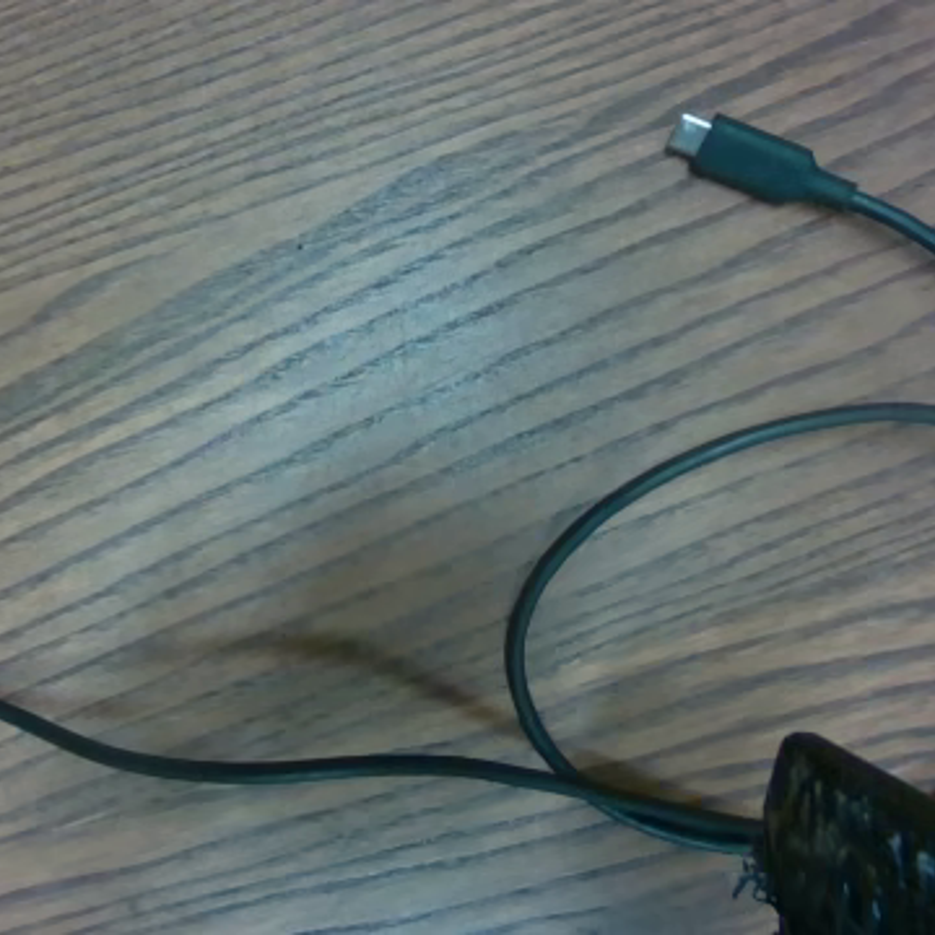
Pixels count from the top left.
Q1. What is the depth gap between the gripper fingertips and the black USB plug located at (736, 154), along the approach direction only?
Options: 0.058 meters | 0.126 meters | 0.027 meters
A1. 0.126 meters

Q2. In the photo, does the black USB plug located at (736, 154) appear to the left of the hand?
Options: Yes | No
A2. No

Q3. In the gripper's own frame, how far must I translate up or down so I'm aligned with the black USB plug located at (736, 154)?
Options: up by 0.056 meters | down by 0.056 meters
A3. up by 0.056 meters

